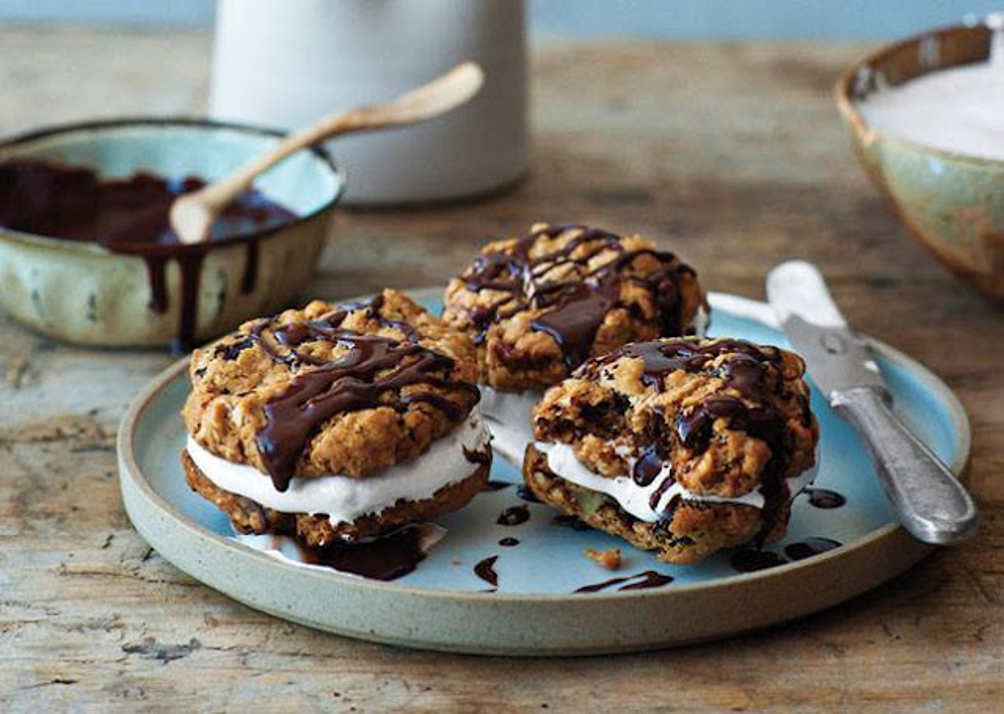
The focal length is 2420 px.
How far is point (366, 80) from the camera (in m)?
0.858
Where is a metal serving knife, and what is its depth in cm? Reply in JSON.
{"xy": [868, 408], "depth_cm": 64.3}
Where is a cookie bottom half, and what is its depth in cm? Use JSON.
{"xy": [664, 534], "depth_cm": 58.9}
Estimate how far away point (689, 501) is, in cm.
58.1
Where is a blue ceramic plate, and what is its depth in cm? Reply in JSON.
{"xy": [552, 543], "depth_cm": 60.9}
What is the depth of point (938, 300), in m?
0.795
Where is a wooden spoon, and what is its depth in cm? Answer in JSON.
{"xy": [349, 121], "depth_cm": 81.1}
